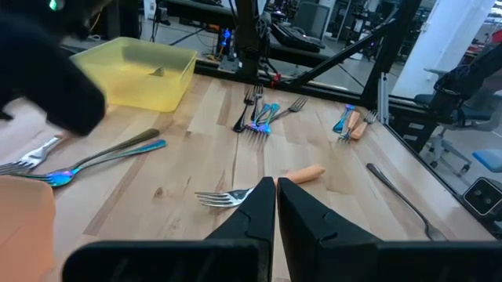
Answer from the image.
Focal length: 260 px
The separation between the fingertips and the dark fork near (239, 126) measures thirty-seven centimetres.
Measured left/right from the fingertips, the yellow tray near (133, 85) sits twenty-two centimetres to the left.
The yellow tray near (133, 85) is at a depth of forty-four centimetres.
